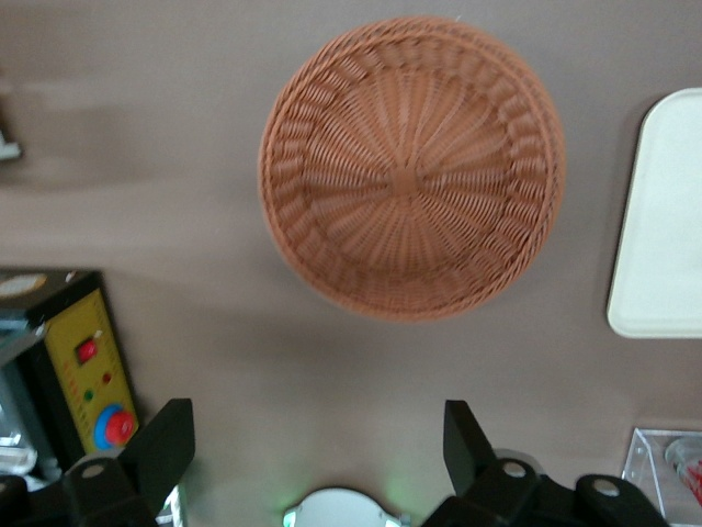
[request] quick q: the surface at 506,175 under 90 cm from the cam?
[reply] Yes.
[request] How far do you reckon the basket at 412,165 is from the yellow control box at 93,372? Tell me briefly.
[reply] That's roughly 47.1 cm.
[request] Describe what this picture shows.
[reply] A round woven basket sits on a gray surface, with a white tray to the right, a black and yellow device with buttons to the left, a clear container at the lower right, and black gripper fingers along the bottom edge.
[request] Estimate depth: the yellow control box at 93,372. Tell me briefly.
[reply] Its depth is about 53.9 cm.
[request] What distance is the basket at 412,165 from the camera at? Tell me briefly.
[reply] Maybe 44.3 cm.
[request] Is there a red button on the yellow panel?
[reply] Yes, the yellow panel has a red button on it.
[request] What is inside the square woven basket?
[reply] The woven basket is round, and it's empty.
